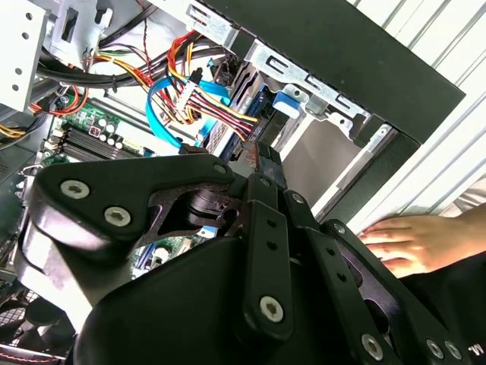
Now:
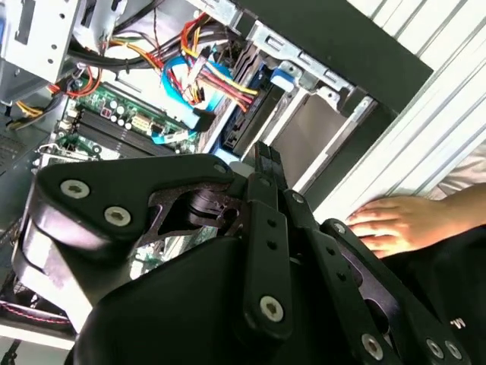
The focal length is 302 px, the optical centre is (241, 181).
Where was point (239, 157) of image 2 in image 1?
hidden
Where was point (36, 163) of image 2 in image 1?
[21, 185]
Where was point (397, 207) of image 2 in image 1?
[410, 227]
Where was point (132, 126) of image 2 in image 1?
[123, 145]
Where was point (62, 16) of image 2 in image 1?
[26, 36]
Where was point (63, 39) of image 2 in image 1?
[29, 63]
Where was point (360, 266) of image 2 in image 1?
on the gripper
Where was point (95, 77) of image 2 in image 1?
[81, 93]
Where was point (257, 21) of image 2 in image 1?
[256, 40]
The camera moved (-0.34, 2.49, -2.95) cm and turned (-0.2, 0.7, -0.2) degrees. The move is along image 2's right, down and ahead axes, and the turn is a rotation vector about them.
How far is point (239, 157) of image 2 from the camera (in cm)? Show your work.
Match in image 1: hidden, so can't triangulate
Depth: about 24.9 cm
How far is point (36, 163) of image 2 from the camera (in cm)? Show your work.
Match in image 1: (21, 185)
Lens distortion: small
Corrected for the turn = (21, 185) rotated by (0.2, -0.7, 0.2) degrees = (15, 183)
Parallax in x = 15 - 36 = -21 px
Pixels from centre = 15 - 241 = -226 px
Depth = (focal length * move right - pixels from centre * move ahead) / parallax = (302 * (-0.34) - (-226) * (-2.95)) / (-21) = (-102.68 - 666.7) / (-21) = -769.38 / (-21) = 36.6 cm
